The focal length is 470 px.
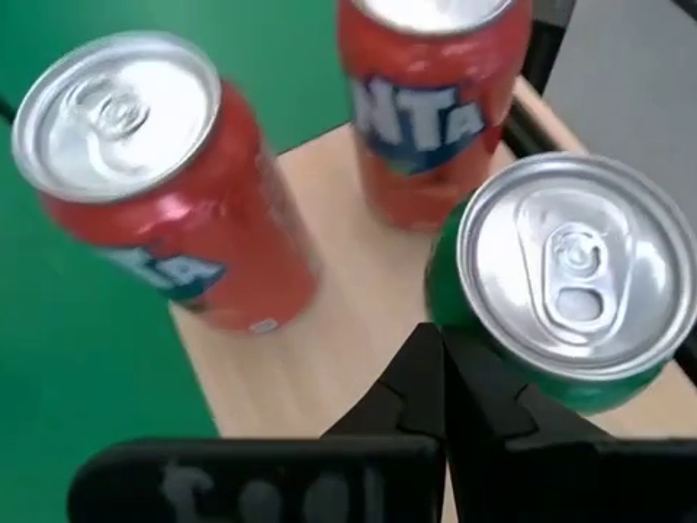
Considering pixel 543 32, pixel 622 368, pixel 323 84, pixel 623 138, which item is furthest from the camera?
pixel 623 138

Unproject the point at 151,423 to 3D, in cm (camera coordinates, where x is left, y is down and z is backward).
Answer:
(10.5, 8.8, -26.5)

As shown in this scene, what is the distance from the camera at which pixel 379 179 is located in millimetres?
203

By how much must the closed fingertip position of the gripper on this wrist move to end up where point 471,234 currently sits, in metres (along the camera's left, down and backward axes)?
(-0.008, -0.026, -0.005)

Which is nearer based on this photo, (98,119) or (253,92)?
(98,119)

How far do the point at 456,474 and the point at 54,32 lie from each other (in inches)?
18.02

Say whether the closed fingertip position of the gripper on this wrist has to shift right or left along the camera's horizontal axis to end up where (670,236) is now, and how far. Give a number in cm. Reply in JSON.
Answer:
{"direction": "right", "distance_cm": 5.4}

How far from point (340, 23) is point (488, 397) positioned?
5.22 inches

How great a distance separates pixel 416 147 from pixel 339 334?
0.324 ft

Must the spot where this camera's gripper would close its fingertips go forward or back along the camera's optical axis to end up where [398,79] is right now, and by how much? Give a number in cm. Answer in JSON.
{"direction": "forward", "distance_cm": 3.8}

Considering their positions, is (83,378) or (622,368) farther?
(83,378)

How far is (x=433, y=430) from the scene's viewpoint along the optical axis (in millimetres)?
59

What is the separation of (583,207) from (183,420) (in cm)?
23.4

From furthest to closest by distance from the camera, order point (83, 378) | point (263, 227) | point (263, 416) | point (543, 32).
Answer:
1. point (543, 32)
2. point (83, 378)
3. point (263, 416)
4. point (263, 227)

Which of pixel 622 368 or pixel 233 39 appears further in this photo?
pixel 233 39

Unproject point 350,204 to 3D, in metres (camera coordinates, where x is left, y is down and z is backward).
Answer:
(-0.002, -0.030, -0.252)

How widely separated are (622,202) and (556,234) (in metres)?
0.019

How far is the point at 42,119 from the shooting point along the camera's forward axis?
0.135 m

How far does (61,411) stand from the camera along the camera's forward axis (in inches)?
10.79

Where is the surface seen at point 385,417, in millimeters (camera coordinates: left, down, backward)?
(-5, 21, -63)

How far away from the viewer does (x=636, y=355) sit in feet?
0.314

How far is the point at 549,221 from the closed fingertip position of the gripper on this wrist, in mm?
40

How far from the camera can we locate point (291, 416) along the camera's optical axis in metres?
0.214

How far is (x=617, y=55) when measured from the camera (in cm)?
133.5

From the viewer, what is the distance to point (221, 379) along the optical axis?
0.225 m

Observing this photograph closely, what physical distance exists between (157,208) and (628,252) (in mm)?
118

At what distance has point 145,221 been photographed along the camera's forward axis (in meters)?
0.127
